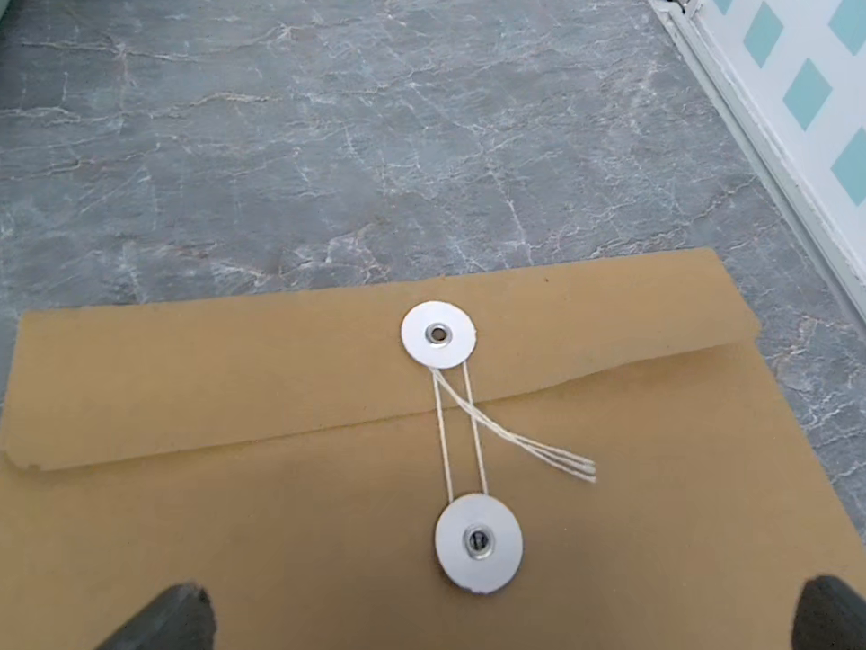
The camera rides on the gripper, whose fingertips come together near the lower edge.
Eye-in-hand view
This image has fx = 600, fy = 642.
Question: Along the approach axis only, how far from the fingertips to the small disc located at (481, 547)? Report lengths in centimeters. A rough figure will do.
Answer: ~6 centimeters

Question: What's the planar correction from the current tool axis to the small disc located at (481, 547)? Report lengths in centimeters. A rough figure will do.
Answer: 1 centimeter to the left, 5 centimeters down

